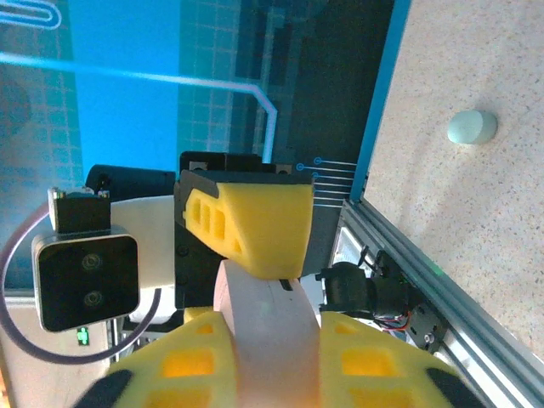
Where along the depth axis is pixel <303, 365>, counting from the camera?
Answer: 79 mm
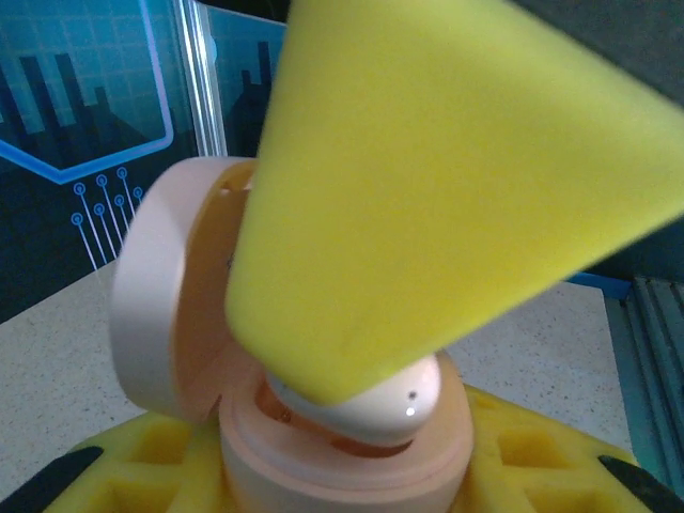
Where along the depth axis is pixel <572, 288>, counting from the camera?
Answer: 574 mm
